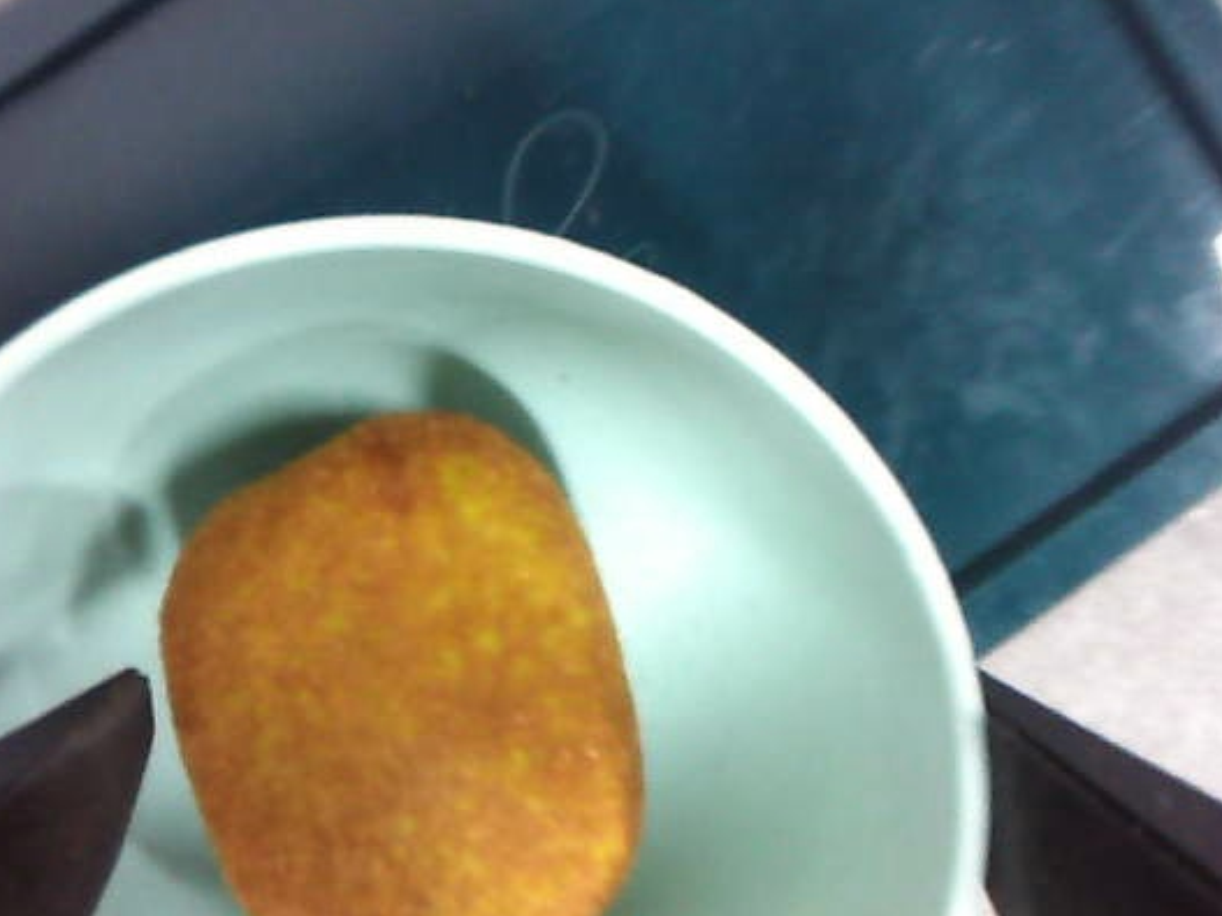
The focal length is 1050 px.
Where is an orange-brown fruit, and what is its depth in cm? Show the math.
Pixel: (404, 696)
Edge pixels: (189, 776), (616, 642)
Size in pixels = sqrt((616 - 189)^2 + (776 - 642)^2) = 448 px
Physical size ≈ 5.3 cm
Depth = focal length * physical size / size in pixels = 1050 * 5.3 / 448 = 12.4 cm
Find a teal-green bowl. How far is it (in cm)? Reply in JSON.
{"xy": [805, 557], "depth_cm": 13.2}
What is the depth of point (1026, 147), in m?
0.168
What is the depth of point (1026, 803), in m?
0.101
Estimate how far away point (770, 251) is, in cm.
16.7
